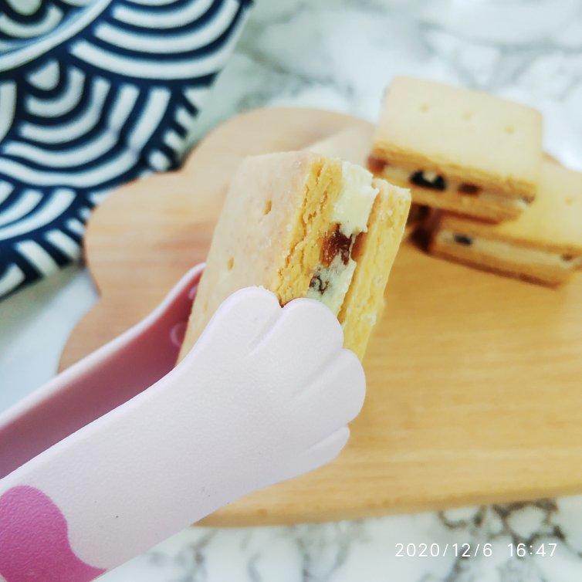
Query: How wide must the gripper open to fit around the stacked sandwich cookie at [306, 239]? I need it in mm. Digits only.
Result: 43
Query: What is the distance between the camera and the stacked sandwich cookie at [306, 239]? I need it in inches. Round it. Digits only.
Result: 7
